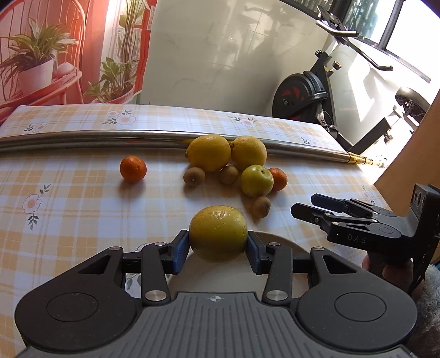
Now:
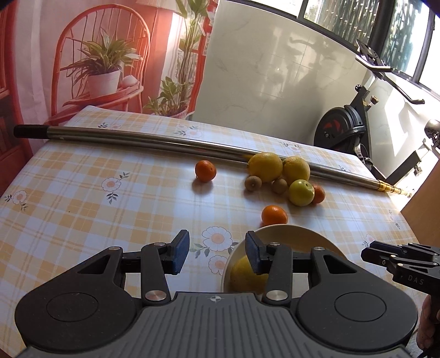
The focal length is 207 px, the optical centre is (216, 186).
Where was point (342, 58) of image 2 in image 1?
[301, 24]
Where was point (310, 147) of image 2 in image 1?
[267, 119]
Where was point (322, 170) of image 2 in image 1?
[282, 147]
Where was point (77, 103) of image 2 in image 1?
[10, 105]
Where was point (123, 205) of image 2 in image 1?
[44, 229]
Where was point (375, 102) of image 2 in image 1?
[338, 67]
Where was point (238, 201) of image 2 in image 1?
[176, 204]
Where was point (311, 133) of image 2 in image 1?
[268, 101]
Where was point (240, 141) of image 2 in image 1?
[181, 122]
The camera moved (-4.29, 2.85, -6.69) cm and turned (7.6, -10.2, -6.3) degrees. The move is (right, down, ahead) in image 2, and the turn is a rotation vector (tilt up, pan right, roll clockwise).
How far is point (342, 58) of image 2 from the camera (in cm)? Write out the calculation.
Match in image 1: (301, 24)
Lens distortion: too large to triangulate
Estimated depth ≈ 113.7 cm
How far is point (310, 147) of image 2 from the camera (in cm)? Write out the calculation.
Match in image 1: (267, 119)
Lens distortion: too large to triangulate
Estimated depth ≈ 56.3 cm
